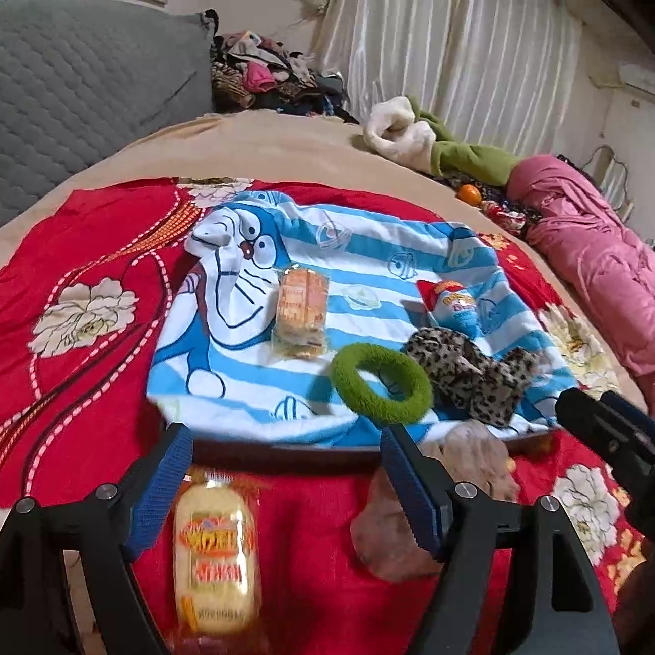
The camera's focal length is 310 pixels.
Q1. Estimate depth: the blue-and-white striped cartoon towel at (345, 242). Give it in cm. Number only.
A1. 30.9

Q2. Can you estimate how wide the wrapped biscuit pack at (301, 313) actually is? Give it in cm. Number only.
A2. 3.8

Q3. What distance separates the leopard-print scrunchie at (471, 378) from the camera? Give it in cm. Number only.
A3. 19.5

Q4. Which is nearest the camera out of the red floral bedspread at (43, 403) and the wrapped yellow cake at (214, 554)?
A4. wrapped yellow cake

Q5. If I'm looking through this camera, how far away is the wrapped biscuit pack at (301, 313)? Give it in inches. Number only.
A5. 9.0

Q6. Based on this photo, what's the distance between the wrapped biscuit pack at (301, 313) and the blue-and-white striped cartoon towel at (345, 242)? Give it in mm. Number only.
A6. 126

